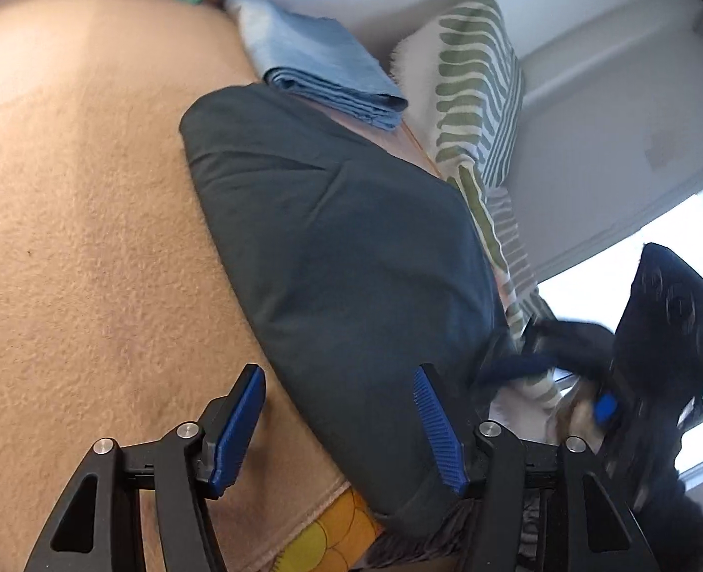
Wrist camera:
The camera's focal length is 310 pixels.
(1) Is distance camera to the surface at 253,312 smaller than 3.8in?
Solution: No
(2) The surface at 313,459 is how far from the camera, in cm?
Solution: 12.3
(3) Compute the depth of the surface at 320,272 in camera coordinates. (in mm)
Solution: 142
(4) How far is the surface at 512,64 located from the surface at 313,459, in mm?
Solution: 975
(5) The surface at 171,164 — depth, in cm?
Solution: 13.5
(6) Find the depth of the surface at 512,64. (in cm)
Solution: 60.8
